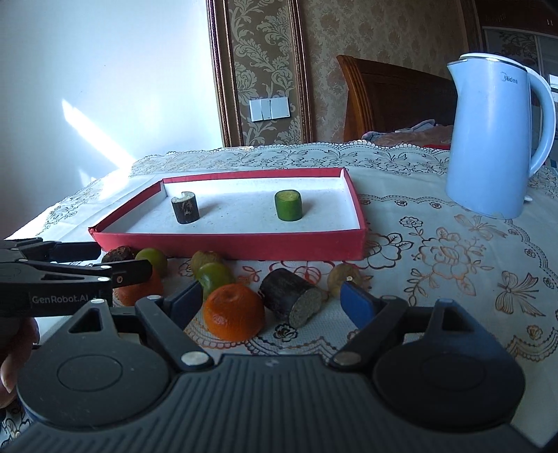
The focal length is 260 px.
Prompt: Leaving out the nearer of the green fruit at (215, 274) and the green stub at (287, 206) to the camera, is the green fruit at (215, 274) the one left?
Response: no

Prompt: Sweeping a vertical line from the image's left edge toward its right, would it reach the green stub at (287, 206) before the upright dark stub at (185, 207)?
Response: no

